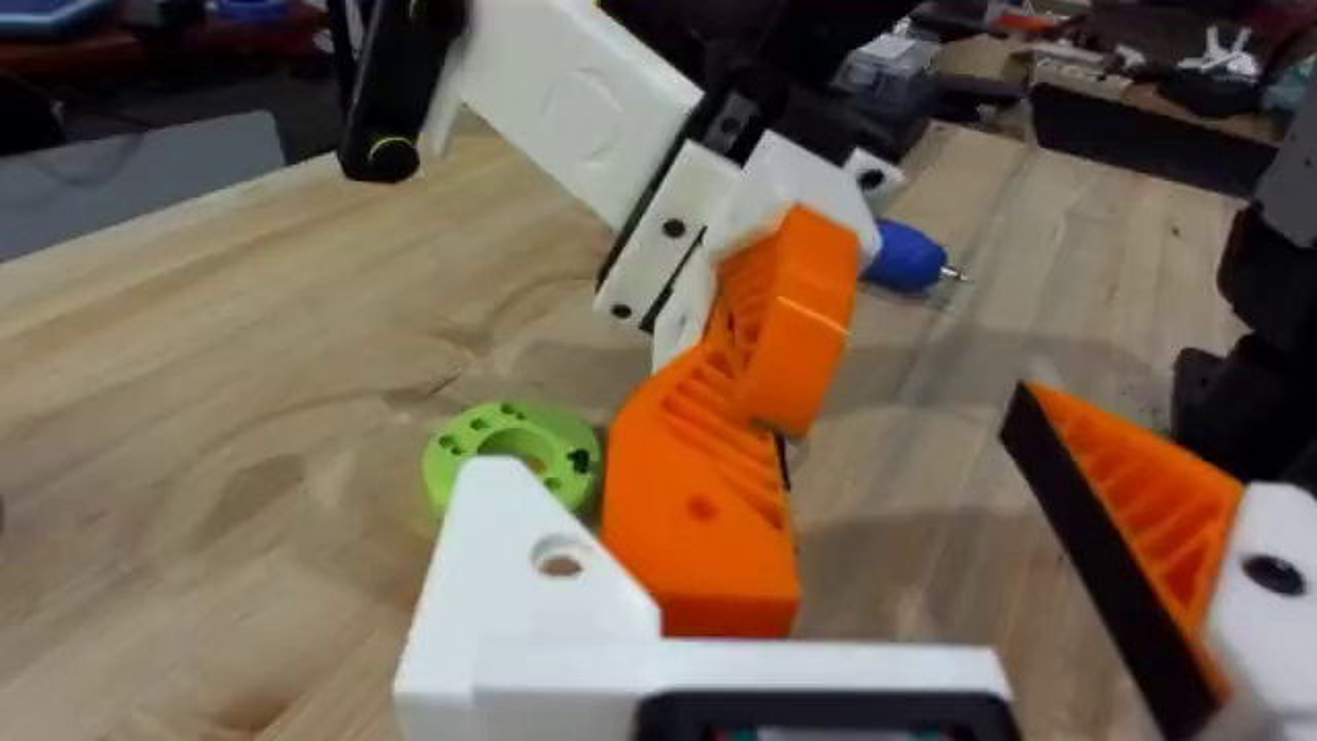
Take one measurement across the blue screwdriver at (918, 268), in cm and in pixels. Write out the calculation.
Real span ≈ 4.3 cm
Endpoints: (910, 294), (929, 237)
Span in pixels = √((929 − 910)² + (294 − 237)²) = 60 px
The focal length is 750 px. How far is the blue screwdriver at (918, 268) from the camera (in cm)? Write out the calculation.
Depth = focal length × real span / span in pixels = 750 × 4.3 / 60 = 53.8 cm
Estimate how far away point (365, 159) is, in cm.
29.5
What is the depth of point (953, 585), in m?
0.361
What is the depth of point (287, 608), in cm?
31.9
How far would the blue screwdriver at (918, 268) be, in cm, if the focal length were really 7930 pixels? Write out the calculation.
Depth = focal length × real span / span in pixels = 7930 × 4.3 / 60 = 568.3 cm
